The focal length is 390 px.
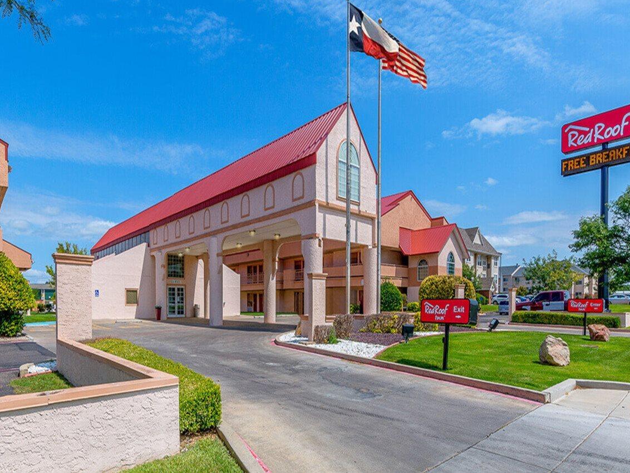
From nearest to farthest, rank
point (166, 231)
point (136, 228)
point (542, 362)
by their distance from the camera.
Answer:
point (542, 362), point (166, 231), point (136, 228)

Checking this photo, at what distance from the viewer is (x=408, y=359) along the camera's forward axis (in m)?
12.6

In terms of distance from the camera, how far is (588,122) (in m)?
34.1

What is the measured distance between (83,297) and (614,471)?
38.5ft

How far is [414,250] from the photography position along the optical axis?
3694 centimetres

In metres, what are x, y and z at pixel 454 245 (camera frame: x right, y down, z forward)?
(13.19, 0.89, 37.48)

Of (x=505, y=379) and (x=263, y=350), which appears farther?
(x=263, y=350)

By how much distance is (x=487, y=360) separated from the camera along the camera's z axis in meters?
12.5

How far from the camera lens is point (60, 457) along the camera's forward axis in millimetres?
4699

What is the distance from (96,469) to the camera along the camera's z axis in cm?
495

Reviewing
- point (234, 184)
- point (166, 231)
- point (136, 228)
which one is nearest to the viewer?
point (234, 184)

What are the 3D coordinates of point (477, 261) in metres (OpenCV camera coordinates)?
(28.56, 4.30, 69.90)

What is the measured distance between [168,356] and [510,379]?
10909 millimetres

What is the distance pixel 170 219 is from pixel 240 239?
847 cm

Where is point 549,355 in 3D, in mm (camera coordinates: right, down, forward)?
(7027, 3582, 12026)

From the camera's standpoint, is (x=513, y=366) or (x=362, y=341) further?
(x=362, y=341)

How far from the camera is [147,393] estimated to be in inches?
214

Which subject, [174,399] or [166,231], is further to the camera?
[166,231]

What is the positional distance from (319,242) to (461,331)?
8.73 metres

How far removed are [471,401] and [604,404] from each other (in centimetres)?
284

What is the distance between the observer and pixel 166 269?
34533mm

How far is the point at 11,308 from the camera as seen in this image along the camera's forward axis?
1851 cm

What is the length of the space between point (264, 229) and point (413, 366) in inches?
574
